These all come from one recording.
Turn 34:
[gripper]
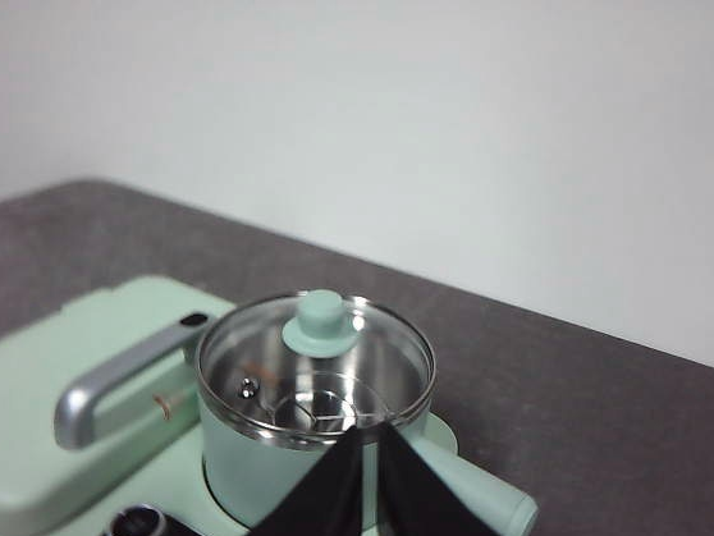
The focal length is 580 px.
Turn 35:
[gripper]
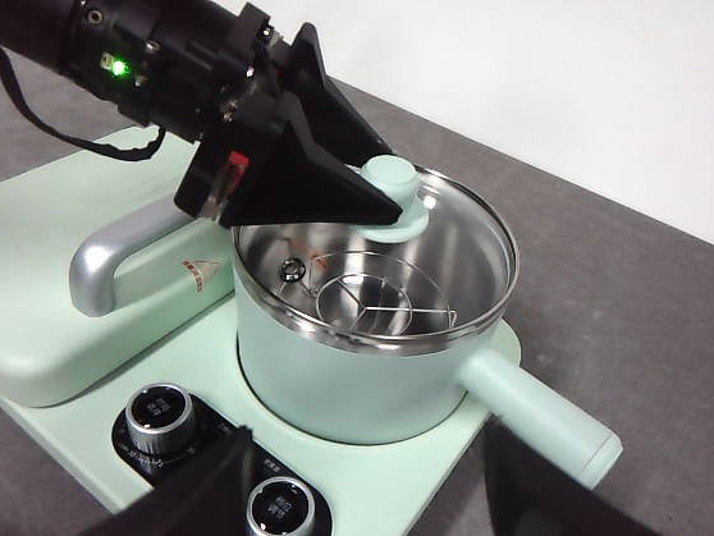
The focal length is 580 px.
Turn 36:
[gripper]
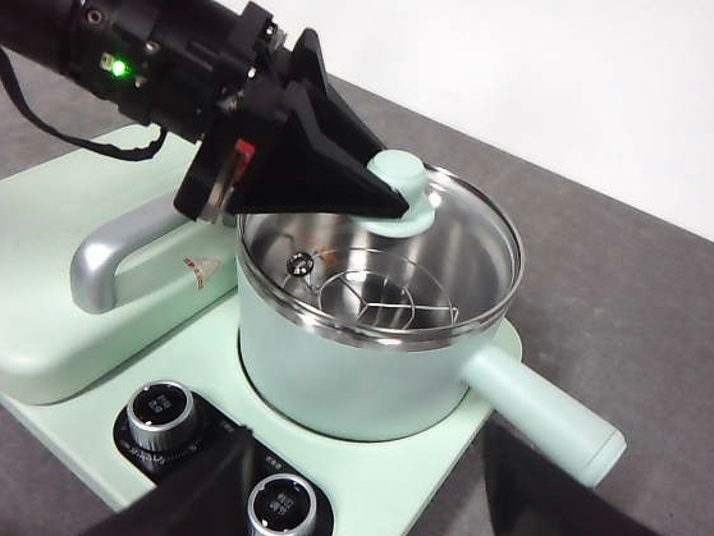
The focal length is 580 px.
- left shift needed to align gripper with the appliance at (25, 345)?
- yes
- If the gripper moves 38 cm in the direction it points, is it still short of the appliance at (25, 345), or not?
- no
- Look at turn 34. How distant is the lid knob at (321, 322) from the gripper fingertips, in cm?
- About 23.6 cm.
